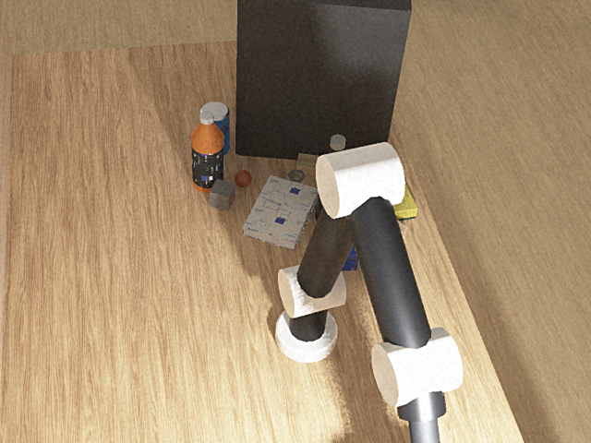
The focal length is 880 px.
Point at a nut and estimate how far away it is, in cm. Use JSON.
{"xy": [296, 174], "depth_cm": 202.9}
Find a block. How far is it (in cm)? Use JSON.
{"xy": [223, 195], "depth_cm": 192.4}
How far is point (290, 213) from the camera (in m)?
1.93
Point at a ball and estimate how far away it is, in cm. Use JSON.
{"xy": [243, 178], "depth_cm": 197.8}
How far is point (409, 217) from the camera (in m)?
1.97
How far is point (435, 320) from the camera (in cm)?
178.3
